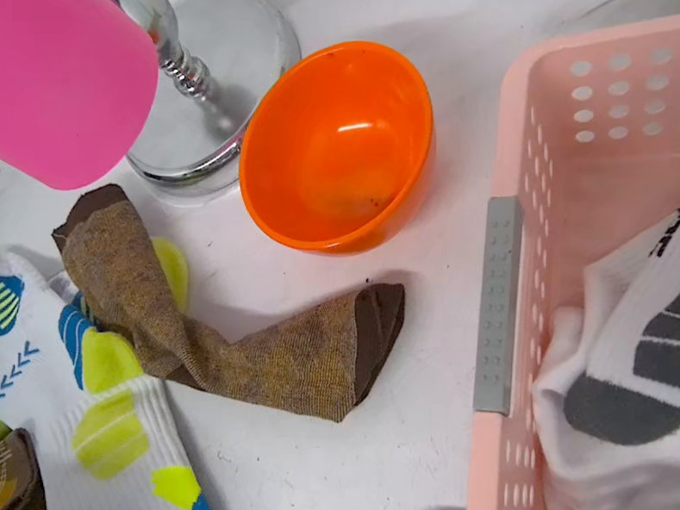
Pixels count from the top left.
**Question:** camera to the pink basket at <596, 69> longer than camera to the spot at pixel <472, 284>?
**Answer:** No

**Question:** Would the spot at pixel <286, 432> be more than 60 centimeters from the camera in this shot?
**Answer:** No

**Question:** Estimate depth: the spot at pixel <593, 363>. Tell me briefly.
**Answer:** Roughly 22.8 centimeters.

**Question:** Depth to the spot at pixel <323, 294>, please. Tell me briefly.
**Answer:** About 34.9 centimeters.

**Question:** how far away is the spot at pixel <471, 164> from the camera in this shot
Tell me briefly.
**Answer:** 33.6 centimeters.

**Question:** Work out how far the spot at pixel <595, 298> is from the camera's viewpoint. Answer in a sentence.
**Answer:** That's 25.4 centimeters.

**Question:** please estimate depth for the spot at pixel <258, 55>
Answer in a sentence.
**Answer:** It's about 41.2 centimeters away.

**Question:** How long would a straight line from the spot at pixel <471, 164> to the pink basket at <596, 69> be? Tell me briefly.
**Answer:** Straight line: 9.8 centimeters.

